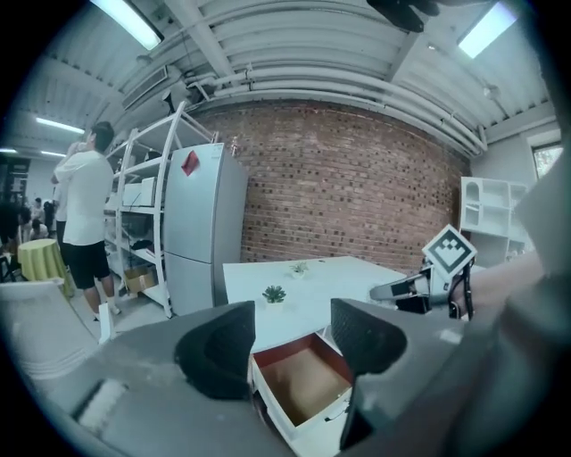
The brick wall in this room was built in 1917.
Q: Looking at this photo, is the grey fridge near (203, 234) farther from the camera than the brick wall near (357, 197)? (Y/N)
A: N.
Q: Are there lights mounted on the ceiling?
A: Yes, there are several lit lights on the ceiling.
Q: please estimate depth for the spot at pixel (185, 253)
(Unit: inches) A rough figure will do.
A: 34
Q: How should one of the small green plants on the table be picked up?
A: It should be grasped gently by its base so that the leaves are not crushed.
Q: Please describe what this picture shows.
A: The picture is a fisheye view from a gripper of an indoor room with an open box or drawer between the jaws, a white table bearing small green plants, a refrigerator, shelving, a brick wall and people on the left.
Q: Roughly how far is the point near (307, 278) from the grey fridge near (203, 234) in the actual scene, in inches? A rough figure will do.
A: 29
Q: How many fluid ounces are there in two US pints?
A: 32 US fluid ounces.
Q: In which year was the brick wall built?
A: In 1917.
Q: How far does the point near (307, 278) lie from the point of view of this shot, in inches? A rough figure will do.
A: 28
